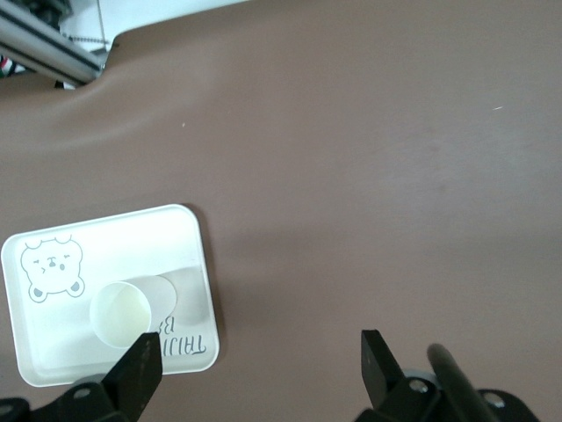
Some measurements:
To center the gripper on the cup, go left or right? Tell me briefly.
Looks like left.
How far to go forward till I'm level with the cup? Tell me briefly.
27.1 centimetres along the approach axis.
